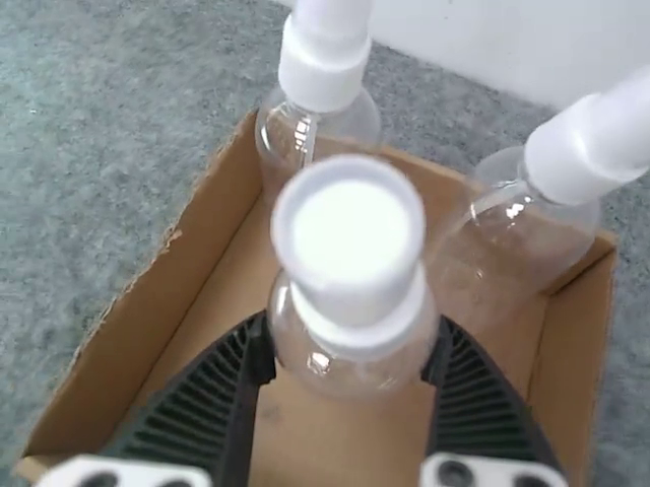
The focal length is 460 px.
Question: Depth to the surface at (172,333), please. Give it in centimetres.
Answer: 21.5 cm

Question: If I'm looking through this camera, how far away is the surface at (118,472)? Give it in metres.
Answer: 0.073 m

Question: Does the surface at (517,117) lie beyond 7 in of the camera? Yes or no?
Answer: Yes

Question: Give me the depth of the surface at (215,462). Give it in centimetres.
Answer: 8.1 cm

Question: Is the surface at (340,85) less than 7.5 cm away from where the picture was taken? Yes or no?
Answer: No

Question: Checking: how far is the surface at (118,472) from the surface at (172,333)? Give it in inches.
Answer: 5.8 in

